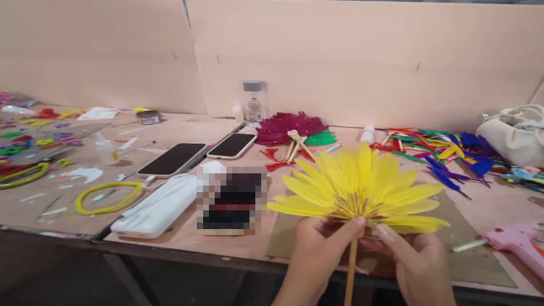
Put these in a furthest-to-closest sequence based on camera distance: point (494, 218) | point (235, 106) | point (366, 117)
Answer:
point (235, 106) > point (366, 117) > point (494, 218)

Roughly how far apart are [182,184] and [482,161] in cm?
69.0

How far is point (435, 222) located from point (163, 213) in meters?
0.385

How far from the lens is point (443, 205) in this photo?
0.418m

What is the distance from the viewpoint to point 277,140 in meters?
0.686

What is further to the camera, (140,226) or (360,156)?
(140,226)

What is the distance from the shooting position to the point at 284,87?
0.730 metres

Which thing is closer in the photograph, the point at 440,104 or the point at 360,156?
the point at 360,156

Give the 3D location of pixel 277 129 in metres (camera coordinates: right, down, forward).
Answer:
(0.017, -0.096, 0.717)

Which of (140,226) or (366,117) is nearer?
(140,226)

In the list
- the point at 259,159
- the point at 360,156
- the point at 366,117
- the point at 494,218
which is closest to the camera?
the point at 360,156

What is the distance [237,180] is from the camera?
1.663 ft

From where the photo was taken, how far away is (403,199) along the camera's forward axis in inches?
10.96

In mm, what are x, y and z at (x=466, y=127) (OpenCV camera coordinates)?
(643, -104, 662)

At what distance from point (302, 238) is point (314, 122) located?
0.506 metres

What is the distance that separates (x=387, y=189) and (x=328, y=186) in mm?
75

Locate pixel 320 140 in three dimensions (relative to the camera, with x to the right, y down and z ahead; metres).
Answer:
(0.142, -0.047, 0.675)

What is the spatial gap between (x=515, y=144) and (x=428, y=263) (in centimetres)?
54.5

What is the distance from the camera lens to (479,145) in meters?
0.568

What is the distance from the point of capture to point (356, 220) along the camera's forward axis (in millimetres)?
293

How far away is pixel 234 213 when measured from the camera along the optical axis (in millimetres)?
420

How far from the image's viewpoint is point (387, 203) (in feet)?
0.941

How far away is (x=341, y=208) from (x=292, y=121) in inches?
18.58
